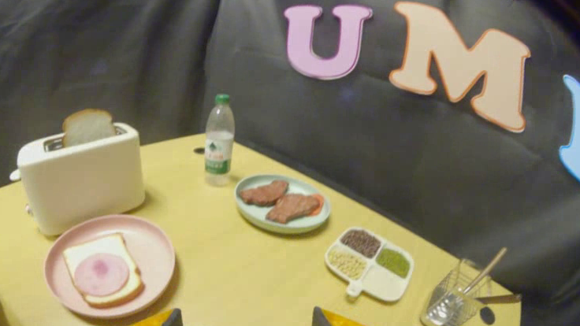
1. What depth would a depth sensor at the camera report for the round pink plate at (154, 246)? Tell me briefly.
34.0cm from the camera.
2. Find the depth of the surface at (319, 182). Tell me briefly.
78.7cm or so.
3. Say which is nearer to the lens: the bread slice at (87, 125) or the surface at (303, 37). Tell me briefly.
The bread slice at (87, 125) is nearer the lens.
4. What's the depth to the surface at (333, 109)? Tell me briefly.
Its depth is about 70.2cm.
